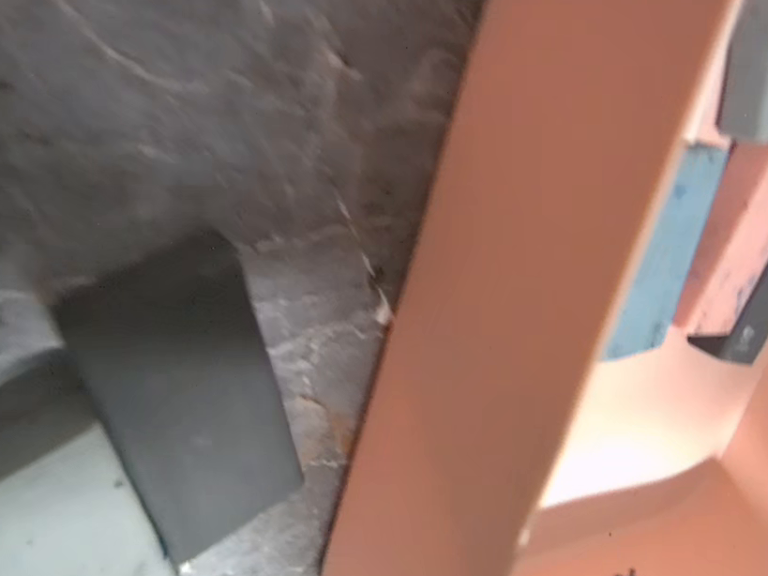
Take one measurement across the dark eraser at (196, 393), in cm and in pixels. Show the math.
Physical span: about 4.3 cm
Opposite edges: (131, 264), (257, 514)
Span in pixels = sqrt((257 - 131)^2 + (514 - 264)^2) = 280 px
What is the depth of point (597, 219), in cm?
7.5
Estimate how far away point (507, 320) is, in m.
0.09
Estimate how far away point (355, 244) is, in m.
0.10
